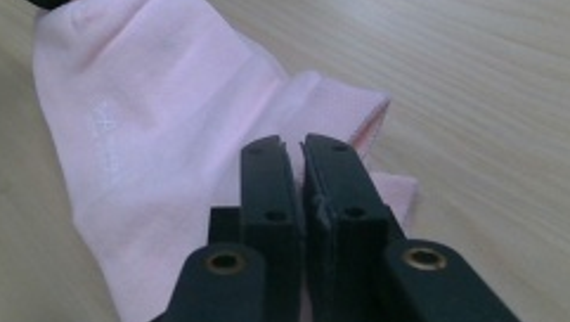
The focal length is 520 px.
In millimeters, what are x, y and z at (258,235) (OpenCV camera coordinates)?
(-4, 11, 76)

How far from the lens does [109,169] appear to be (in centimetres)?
18.4

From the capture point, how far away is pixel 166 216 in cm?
16.2

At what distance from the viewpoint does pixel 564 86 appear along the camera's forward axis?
8.58 inches

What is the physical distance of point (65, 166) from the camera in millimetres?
191

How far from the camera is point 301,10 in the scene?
0.267 m

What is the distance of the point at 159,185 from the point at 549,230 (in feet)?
0.429

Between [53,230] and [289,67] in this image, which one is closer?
[53,230]

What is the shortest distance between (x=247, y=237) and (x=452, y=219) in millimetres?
124

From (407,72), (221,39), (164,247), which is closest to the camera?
(164,247)

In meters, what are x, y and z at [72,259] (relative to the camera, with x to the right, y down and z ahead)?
(-0.078, 0.036, 0.184)

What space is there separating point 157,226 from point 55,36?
0.095m

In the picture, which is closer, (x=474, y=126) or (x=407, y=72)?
(x=474, y=126)

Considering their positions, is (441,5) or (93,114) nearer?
(93,114)

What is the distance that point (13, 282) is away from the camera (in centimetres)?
18.0

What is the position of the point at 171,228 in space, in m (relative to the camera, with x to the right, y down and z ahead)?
(-0.036, 0.021, 0.160)

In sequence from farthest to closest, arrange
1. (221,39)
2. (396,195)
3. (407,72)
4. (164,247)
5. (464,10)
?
(464,10) > (407,72) > (221,39) > (396,195) > (164,247)

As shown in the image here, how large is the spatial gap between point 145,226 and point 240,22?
5.47 inches

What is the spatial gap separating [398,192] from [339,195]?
0.336 feet

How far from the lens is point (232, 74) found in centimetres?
19.6

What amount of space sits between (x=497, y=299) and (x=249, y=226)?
3.4 centimetres

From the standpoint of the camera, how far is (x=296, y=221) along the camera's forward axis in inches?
3.16

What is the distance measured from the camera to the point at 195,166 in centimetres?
17.0
